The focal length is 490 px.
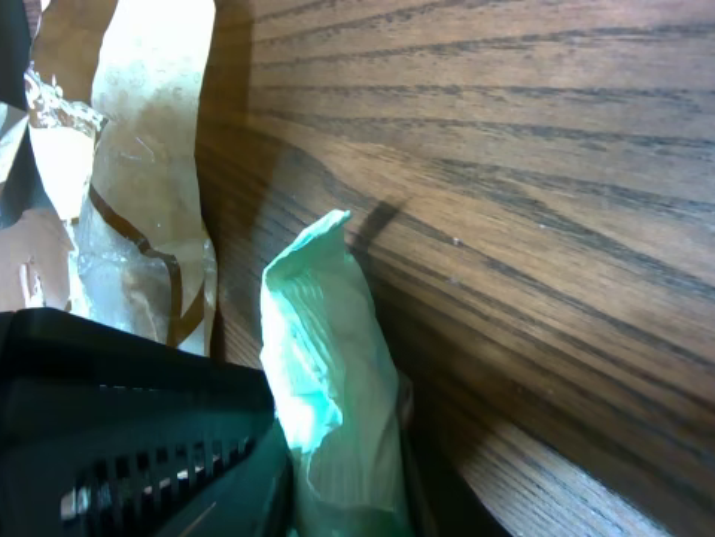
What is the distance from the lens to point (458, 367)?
0.344 ft

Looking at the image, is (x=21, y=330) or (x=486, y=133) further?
(x=21, y=330)

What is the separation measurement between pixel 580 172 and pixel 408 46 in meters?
0.043

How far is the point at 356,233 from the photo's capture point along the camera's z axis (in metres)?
0.121

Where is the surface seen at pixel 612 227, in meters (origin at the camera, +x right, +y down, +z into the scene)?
(0.039, -0.006, 0.073)

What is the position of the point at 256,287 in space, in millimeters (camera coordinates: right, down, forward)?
(-35, 7, 169)

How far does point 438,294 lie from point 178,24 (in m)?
0.102

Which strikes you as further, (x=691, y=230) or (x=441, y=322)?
(x=441, y=322)

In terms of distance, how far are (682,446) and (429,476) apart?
0.040 meters

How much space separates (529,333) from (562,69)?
0.045m

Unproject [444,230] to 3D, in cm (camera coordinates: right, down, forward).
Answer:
(1.8, -0.8, 9.9)

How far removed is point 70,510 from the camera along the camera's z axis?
4.29 inches

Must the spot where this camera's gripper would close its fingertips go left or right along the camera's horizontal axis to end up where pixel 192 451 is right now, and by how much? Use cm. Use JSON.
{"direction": "left", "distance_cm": 4.5}

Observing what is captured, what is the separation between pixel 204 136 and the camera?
0.575 ft

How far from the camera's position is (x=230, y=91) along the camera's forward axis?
0.154 meters

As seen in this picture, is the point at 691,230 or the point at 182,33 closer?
the point at 691,230

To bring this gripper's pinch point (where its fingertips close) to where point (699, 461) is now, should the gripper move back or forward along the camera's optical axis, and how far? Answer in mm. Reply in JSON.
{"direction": "back", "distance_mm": 24}

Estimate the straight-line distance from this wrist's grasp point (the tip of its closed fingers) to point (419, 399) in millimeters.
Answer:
26

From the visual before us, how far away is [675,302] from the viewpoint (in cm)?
6.9

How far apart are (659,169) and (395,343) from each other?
2.75 inches

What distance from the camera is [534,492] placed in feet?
0.316

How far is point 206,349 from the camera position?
0.201 meters

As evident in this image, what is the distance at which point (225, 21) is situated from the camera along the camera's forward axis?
14.6 cm

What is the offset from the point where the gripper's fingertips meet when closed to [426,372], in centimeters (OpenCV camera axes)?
(1.5, -1.0, 1.8)

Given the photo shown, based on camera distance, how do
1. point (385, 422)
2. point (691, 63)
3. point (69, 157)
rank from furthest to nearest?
point (69, 157) > point (385, 422) > point (691, 63)

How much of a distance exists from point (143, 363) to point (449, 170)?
99mm

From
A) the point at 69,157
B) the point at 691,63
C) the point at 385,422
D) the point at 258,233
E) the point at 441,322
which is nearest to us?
the point at 691,63
